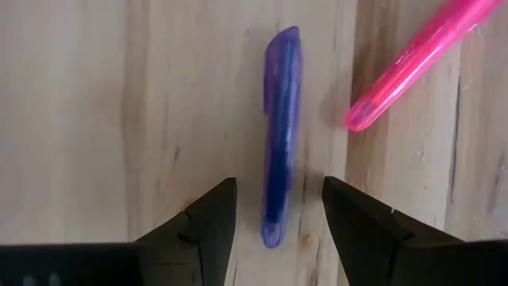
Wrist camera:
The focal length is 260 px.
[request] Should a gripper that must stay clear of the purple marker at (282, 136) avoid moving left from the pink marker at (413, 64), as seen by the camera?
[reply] Yes
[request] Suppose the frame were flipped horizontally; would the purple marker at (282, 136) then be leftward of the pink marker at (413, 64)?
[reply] No
